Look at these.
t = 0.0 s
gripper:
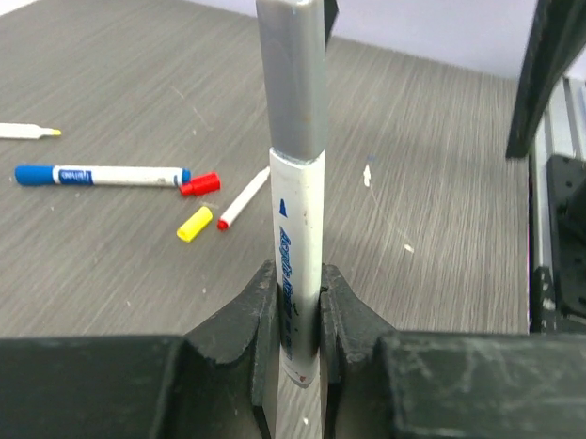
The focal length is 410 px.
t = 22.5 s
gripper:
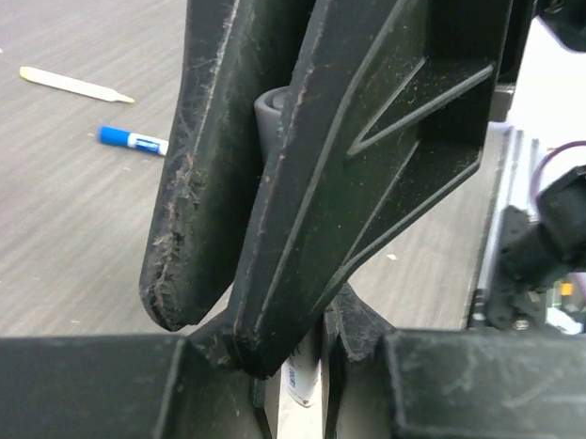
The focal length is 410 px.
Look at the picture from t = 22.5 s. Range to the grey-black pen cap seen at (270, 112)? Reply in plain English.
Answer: 7.1 cm from the camera.
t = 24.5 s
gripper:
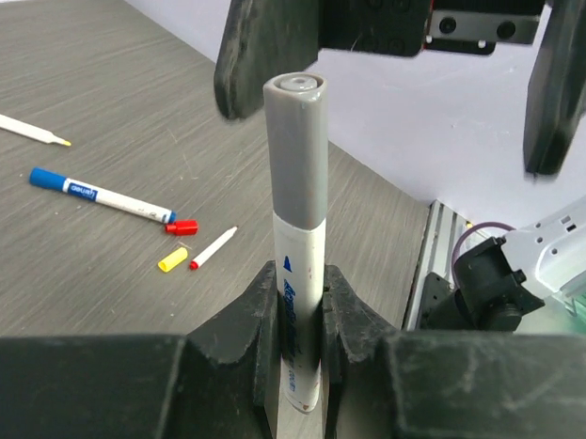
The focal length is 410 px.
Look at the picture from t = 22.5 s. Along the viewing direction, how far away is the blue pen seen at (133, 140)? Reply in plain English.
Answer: It's about 42.3 cm away.
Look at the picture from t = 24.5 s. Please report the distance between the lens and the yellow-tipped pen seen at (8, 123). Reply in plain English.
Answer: Somewhere near 44.0 cm.
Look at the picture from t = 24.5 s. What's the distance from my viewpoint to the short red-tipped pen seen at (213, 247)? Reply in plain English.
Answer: The depth is 44.7 cm.
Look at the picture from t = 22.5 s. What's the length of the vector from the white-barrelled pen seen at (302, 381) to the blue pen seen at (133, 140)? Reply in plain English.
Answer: It's about 36.9 cm.
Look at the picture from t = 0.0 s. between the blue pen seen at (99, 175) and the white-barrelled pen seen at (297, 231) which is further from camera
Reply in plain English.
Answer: The blue pen is further.
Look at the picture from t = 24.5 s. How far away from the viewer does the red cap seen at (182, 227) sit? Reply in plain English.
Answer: The camera is 44.1 cm from the red cap seen at (182, 227).
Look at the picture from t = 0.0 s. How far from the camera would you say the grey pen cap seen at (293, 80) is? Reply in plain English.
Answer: Roughly 7.5 cm from the viewpoint.
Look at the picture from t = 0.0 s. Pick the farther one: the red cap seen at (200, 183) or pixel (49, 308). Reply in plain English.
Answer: That's the red cap seen at (200, 183).
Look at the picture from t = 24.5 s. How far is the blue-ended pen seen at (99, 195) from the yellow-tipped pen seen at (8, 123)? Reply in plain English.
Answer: 13.1 cm or so.
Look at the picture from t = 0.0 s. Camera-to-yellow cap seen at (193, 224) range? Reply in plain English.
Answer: The yellow cap seen at (193, 224) sits about 32.1 cm away.
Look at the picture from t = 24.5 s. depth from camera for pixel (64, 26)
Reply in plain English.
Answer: It's about 61.0 cm away.
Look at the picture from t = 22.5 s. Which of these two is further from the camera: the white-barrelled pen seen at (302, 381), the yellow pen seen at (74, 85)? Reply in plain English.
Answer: That would be the yellow pen.
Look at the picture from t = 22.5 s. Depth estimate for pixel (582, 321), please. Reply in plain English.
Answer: 45.2 cm or so.
